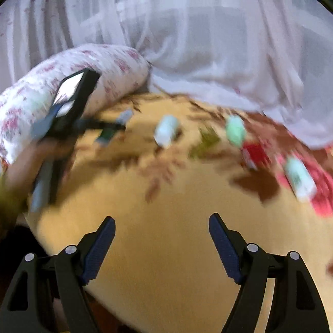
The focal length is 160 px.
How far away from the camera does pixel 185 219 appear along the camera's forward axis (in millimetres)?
188

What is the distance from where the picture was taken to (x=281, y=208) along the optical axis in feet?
0.68

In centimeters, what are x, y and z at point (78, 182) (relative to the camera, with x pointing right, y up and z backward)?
(-15.5, -2.6, -24.6)

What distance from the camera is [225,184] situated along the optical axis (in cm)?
25.7

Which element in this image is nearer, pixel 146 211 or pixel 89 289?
pixel 89 289

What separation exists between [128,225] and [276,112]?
55.0 cm

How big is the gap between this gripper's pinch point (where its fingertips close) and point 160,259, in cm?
5.1

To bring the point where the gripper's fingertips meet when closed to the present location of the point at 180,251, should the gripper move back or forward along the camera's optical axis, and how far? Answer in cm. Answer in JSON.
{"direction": "forward", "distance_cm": 2.4}

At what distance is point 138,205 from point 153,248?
6.9 cm

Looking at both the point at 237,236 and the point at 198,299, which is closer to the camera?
the point at 237,236

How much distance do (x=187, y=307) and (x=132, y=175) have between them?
0.726 ft

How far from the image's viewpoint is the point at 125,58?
0.51 m

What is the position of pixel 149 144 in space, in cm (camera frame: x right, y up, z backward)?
(-3.8, 4.9, -34.4)

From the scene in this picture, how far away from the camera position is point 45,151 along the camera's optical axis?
164 millimetres

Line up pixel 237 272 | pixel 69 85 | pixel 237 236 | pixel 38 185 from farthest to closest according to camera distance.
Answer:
pixel 69 85 → pixel 38 185 → pixel 237 236 → pixel 237 272

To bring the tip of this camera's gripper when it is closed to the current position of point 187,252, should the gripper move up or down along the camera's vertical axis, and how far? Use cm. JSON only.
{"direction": "down", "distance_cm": 4.5}

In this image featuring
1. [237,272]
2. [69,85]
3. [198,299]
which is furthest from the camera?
[69,85]

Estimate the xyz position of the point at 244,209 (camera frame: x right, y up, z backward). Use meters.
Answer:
(0.119, -0.063, -0.213)

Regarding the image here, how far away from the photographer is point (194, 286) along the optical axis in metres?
0.12

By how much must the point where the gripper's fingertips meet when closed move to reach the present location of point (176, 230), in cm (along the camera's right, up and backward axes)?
(1.4, -2.8, -4.7)

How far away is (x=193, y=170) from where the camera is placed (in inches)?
11.25

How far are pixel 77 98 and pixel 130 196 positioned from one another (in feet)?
0.52

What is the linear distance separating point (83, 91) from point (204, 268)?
26.0 cm

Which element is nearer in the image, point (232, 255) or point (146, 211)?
point (232, 255)

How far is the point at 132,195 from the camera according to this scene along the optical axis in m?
0.23

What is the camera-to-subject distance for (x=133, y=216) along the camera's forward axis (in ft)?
0.62

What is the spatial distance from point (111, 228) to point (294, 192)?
295mm
